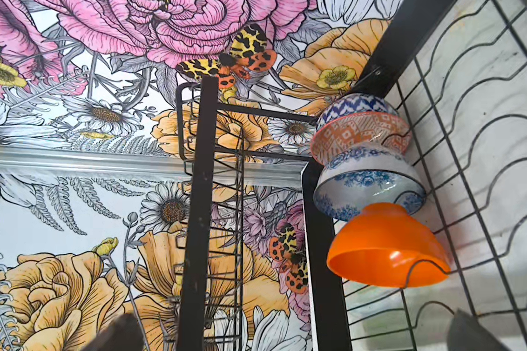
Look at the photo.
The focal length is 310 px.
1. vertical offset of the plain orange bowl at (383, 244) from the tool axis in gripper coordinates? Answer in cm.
10.3 cm down
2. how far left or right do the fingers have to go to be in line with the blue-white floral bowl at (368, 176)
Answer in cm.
7.1 cm to the right
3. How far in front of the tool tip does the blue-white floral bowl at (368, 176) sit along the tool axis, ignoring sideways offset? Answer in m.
0.201 m
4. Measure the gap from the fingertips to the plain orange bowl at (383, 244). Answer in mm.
194 mm
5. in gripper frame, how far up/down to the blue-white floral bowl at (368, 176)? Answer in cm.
7.3 cm down
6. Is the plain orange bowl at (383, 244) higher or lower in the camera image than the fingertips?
higher
